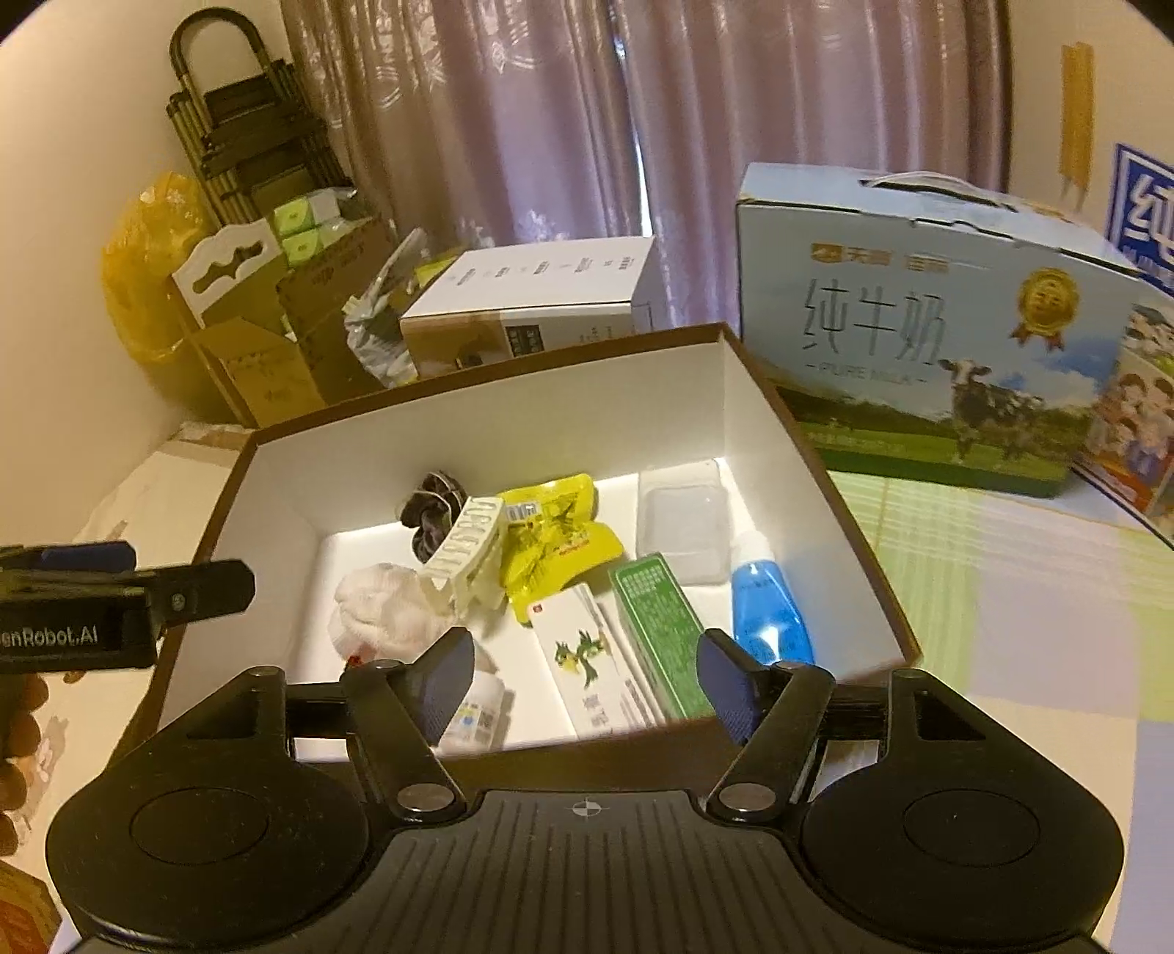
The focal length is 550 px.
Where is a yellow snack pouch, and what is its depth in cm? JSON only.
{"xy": [556, 541], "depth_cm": 35.3}
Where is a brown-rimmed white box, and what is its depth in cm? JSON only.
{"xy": [315, 492], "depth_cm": 38.5}
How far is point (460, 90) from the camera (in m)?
1.102
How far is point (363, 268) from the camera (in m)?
1.043
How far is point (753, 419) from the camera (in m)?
0.317
